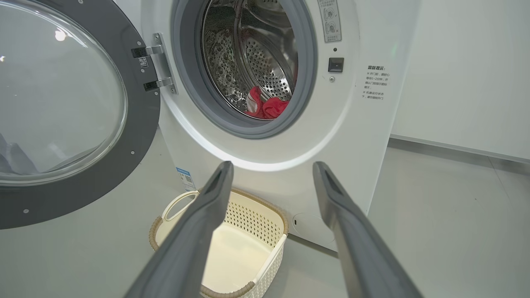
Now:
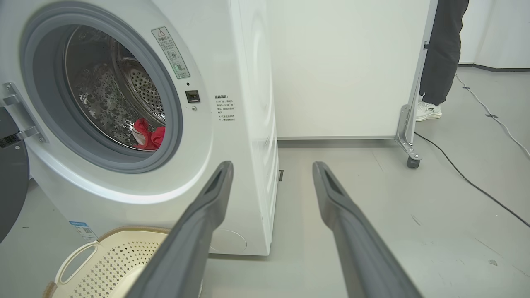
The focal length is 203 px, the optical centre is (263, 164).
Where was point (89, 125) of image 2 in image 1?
[211, 85]
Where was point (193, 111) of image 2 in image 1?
[330, 82]
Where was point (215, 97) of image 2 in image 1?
[368, 67]
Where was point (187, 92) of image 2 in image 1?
[330, 60]
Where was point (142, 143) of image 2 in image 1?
[252, 111]
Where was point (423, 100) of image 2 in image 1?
out of view
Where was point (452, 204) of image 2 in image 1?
out of view
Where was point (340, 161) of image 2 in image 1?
[451, 175]
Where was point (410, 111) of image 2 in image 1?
out of view
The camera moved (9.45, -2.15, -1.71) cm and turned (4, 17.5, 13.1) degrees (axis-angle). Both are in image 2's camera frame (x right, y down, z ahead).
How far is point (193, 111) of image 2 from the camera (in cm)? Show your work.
Match in image 1: (330, 82)
Lens distortion: small
Corrected for the turn = (330, 82) rotated by (-4, -17.5, -13.1) degrees = (248, 95)
Disparity in x = 248 - 193 = 55 px
Pixels from centre = 248 - 263 = -15 px
Depth = (focal length * move right - pixels from centre * move ahead) / disparity = (203 * 9.45 - (-15) * (-1.71)) / 55 = (1918.35 - 25.65) / 55 = 1892.7 / 55 = 34.4 cm
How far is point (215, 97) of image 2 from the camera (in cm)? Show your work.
Match in image 1: (368, 67)
Lens distortion: small
Corrected for the turn = (368, 67) rotated by (-4, -17.5, -13.1) degrees = (277, 79)
Disparity in x = 277 - 215 = 62 px
Pixels from centre = 277 - 263 = 14 px
Depth = (focal length * move right - pixels from centre * move ahead) / disparity = (203 * 9.45 - 14 * (-1.71)) / 62 = (1918.35 - (-23.94)) / 62 = 1942.29 / 62 = 31.3 cm
